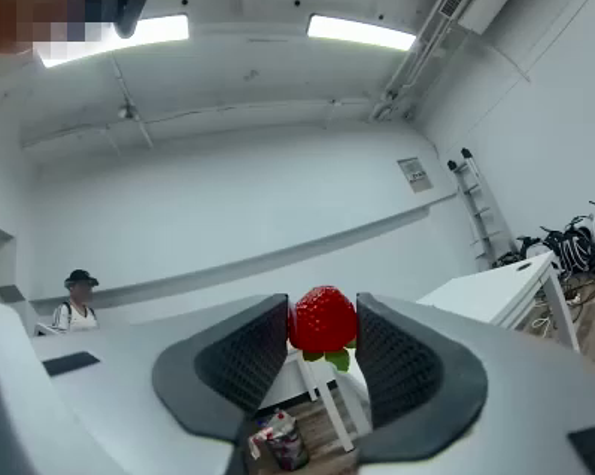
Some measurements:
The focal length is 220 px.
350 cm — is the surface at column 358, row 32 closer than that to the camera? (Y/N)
Y.

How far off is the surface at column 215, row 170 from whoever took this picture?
246 cm.

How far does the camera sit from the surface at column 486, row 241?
270 cm.

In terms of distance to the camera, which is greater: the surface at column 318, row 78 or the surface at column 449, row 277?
The surface at column 449, row 277.

